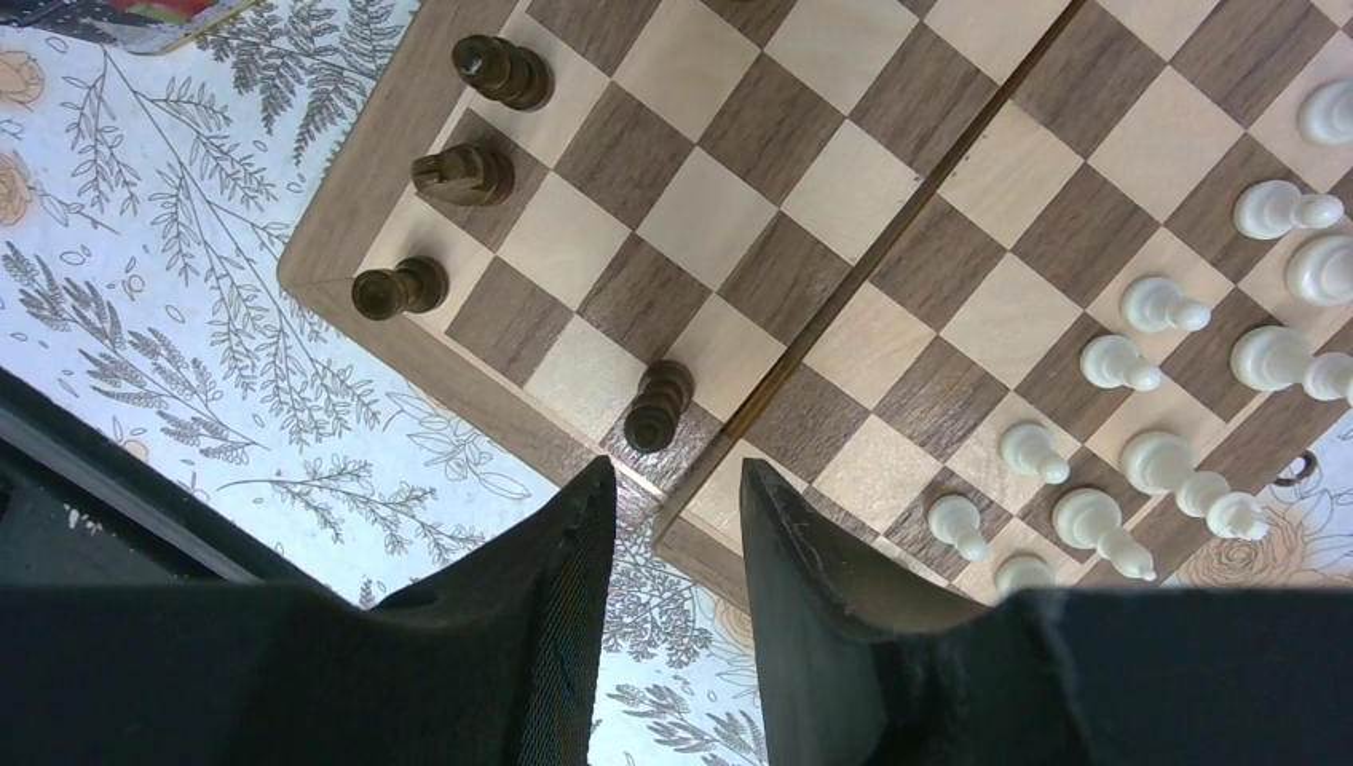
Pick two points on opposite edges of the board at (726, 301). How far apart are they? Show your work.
Actual size: about 29.8 cm
Opposite edges: (300, 301), (1293, 301)
Apparent size = 1293 - 300 = 993 px
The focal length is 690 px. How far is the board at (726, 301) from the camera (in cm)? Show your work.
Distance from the camera = focal length * actual size / apparent size = 690 * 29.8 / 993 = 20.7 cm
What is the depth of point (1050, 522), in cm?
22.1
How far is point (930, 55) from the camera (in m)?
0.19
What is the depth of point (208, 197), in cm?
23.5
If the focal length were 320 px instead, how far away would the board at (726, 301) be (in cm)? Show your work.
Distance from the camera = focal length * actual size / apparent size = 320 * 29.8 / 993 = 9.6 cm
